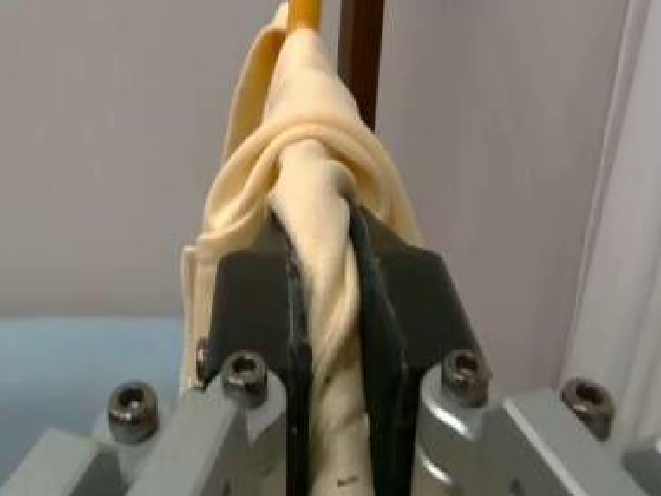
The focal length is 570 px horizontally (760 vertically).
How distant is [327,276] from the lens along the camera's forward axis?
115 millimetres

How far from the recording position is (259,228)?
0.14m

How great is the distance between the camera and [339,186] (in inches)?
5.11

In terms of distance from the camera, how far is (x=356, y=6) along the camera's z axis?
0.44 m

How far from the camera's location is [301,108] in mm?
136

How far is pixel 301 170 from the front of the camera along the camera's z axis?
128 millimetres

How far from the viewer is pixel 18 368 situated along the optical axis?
68.3 cm

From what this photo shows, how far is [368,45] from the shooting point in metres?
0.44

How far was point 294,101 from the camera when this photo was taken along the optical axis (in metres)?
0.14
